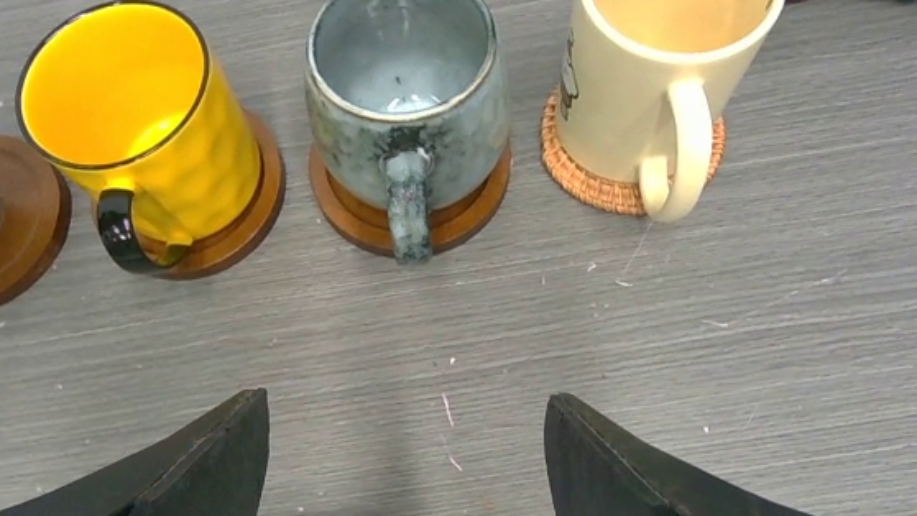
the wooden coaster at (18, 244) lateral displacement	22 cm left
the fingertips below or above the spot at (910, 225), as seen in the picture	below
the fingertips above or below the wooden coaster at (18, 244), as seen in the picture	below
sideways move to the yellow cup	15 cm left
